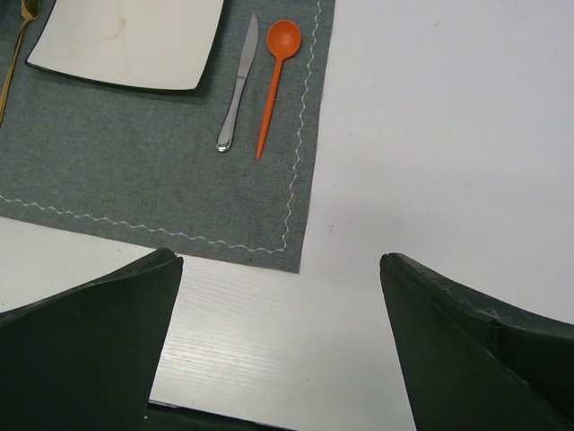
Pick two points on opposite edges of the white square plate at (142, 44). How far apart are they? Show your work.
Real span ≈ 21.2 cm
Edge pixels: (36, 44), (212, 44)
Span in the image = 212 - 36 = 176 px
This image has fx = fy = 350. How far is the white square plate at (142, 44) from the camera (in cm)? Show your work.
Distance from the camera = focal length * real span / span in the image = 350 * 21.2 / 176 = 42.2 cm
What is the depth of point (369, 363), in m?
0.37
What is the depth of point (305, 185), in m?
0.40
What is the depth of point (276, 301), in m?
0.38
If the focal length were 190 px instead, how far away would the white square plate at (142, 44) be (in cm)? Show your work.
Distance from the camera = focal length * real span / span in the image = 190 * 21.2 / 176 = 22.9 cm
